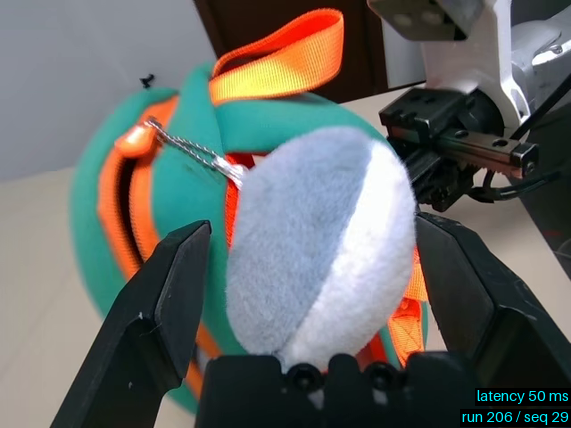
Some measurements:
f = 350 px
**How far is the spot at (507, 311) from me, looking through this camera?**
The spot at (507, 311) sits about 0.072 m away.

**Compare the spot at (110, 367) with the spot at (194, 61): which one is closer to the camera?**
Going with the spot at (110, 367).

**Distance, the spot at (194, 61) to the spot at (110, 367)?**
My estimate is 1.926 m.

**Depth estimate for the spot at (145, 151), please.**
The camera is 0.169 m from the spot at (145, 151).

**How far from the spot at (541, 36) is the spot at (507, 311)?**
Straight line: 0.234 m.

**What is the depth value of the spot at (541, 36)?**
Approximately 0.223 m.

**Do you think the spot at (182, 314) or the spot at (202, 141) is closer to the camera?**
It's the spot at (182, 314).

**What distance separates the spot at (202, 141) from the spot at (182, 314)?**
I get 0.095 m.

